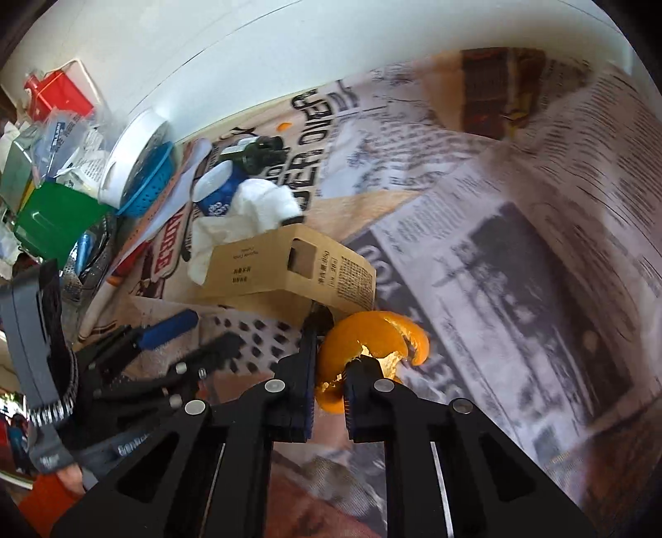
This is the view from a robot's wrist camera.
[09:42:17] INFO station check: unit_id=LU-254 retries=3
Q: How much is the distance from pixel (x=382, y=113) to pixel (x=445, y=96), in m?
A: 0.08
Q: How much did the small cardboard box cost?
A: Can't tell the price from a photo.
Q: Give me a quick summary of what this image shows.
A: A black gripper holds an orange peel over a newspaper-covered surface, with a small cardboard box, a crumpled white tissue and a pile of mixed plastic items nearby.
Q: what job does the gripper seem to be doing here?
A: Picking up or sorting trash
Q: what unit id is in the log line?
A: LU-254
